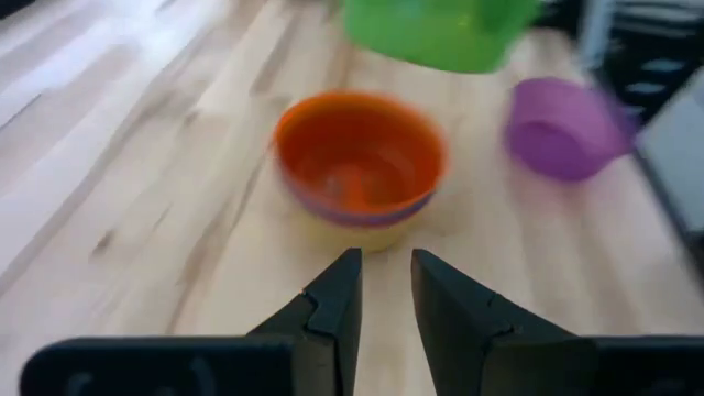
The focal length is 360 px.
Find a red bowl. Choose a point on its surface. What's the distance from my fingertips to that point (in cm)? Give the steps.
Where the fingertips would meet: at (388, 264), depth: about 11.0 cm
Red bowl: at (358, 164), depth: about 31.6 cm
Ahead = object depth - fingertip depth = 31.6 - 11.0 = 20.6 cm
Right of the fingertips: about -0.7 cm
Down from the fingertips: about -5.3 cm
Straight-line distance = sqrt(ahead^2 + right^2 + down^2) = sqrt(20.6^2 + (-0.7)^2 + (-5.3)^2) = 21.3 cm
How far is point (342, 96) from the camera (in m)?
0.292
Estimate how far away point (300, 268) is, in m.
0.305
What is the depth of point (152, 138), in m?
0.384
